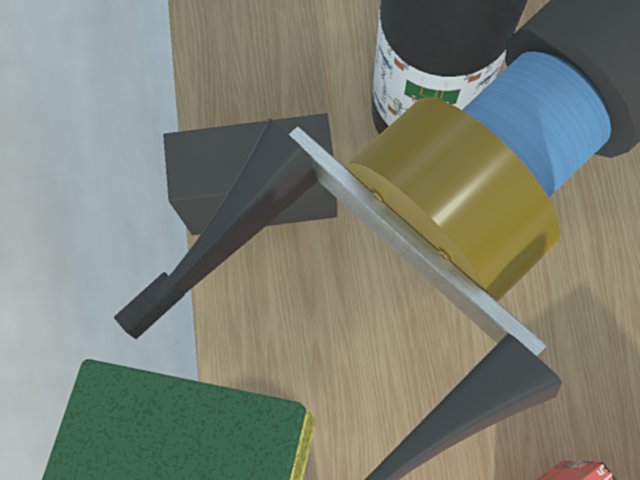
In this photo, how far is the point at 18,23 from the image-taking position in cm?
57.7

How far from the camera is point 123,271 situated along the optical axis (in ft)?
2.616

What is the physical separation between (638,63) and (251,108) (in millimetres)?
433

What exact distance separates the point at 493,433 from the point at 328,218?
208mm

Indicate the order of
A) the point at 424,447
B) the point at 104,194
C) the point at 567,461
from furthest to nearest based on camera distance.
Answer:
the point at 104,194 → the point at 567,461 → the point at 424,447

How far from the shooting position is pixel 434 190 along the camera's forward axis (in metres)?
0.276

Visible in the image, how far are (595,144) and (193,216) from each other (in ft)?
1.190

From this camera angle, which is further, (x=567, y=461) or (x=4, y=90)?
(x=567, y=461)

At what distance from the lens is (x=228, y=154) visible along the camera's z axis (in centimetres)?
57.8

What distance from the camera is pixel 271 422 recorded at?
28.1cm

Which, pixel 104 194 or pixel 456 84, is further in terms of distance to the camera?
pixel 104 194

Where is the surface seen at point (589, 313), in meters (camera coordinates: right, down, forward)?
(0.208, 0.057, 0.641)

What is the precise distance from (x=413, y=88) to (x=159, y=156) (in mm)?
580

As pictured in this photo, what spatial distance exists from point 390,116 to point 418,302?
0.145m

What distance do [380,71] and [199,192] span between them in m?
0.153

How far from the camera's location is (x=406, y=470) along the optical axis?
278 millimetres

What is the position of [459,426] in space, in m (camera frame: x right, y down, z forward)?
(0.046, 0.061, 0.272)

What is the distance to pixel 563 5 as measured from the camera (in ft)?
1.012

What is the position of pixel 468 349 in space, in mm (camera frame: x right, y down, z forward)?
(114, 84, 636)

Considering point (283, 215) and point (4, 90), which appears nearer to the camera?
point (4, 90)

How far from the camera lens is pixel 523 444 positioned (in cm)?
61.8

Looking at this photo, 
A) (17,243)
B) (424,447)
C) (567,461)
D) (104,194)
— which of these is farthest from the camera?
(104,194)

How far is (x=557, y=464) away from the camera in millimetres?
612
